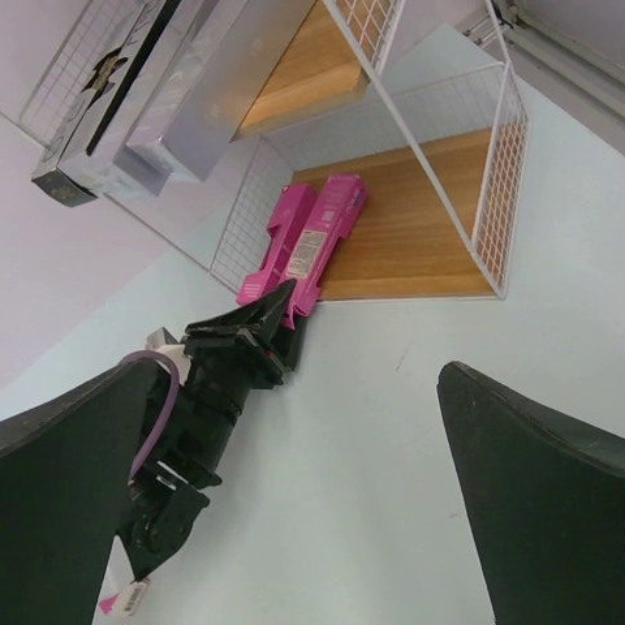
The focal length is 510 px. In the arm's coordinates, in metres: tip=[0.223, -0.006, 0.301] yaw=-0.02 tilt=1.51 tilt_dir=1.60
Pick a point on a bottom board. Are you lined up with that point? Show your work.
Bottom board: at (419, 222)
Where the gripper would land, going straight down: (542, 534)
Offset right in the image ≈ -0.035 m
Offset up in the image ≈ 0.290 m
Image right, in the arm's axes = (cos(yaw), sin(yaw)) = (cos(-0.02), sin(-0.02)) = (1.000, -0.020)
Image up, in the arm's axes = (-sin(yaw), cos(yaw)) = (0.020, 1.000)
Move = offset right × image right + offset up × image up = -0.035 × (1.000, -0.020) + 0.290 × (0.020, 1.000) = (-0.029, 0.291) m
New position = tip + move = (0.223, -0.006) + (-0.029, 0.291) = (0.194, 0.285) m
Length of the move = √((-0.029)² + 0.291²) = 0.292 m
Lined up (within 0.02 m)? 0.292 ≥ 0.02, so no
